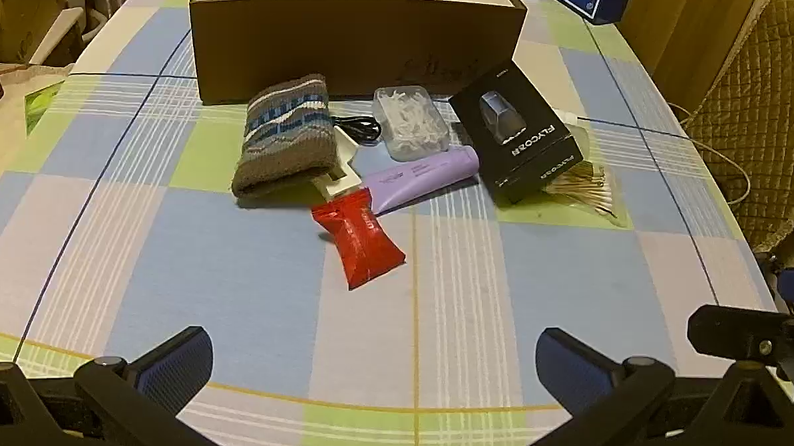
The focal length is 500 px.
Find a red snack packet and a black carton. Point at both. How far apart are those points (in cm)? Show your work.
Red snack packet: at (361, 242), depth ≈ 36.6 cm
Black carton: at (521, 142), depth ≈ 41.7 cm
Gap across the image ≈ 16.1 cm
Depth gap = 41.7 - 36.6 = 5.1 cm
Distance = sqrt(gap across the image^2 + depth gap^2) = sqrt(16.1^2 + 5.1^2) = 16.9 cm
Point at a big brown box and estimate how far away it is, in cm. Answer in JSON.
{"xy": [355, 49], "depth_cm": 48.1}
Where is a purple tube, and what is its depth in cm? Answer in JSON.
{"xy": [421, 182], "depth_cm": 42.9}
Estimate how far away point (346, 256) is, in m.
0.367
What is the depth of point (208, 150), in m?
0.452
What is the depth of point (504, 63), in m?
0.475
